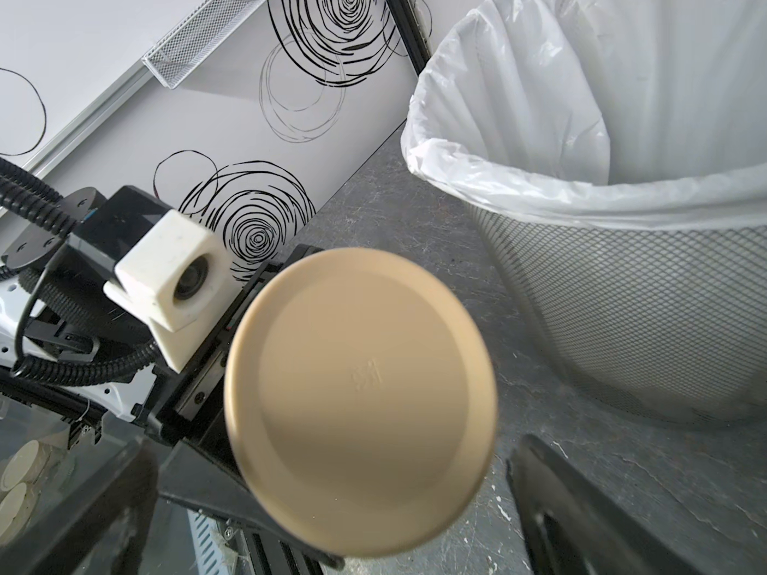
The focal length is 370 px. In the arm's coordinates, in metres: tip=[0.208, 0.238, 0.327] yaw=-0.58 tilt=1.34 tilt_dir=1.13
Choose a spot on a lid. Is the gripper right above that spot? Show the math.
Lid: pixel (360, 407)
Spot straight below the gripper: (337, 455)
Error right in the image ≈ 0.007 m
Error up in the image ≈ 0.009 m
Image right, in the arm's axes = (cos(yaw), sin(yaw)) = (cos(-0.58), sin(-0.58)) = (0.836, -0.548)
Image up, in the arm's axes = (-sin(yaw), cos(yaw)) = (0.548, 0.836)
Move = error right × image right + error up × image up = 0.007 × (0.836, -0.548) + 0.009 × (0.548, 0.836) = (0.011, 0.004) m
Target = tip + move = (0.208, 0.238) + (0.011, 0.004) = (0.219, 0.242) m
Distance to move = √(0.011² + 0.004²) = 0.012 m
Lined up (within 0.02 m)? 0.012 < 0.02, so yes
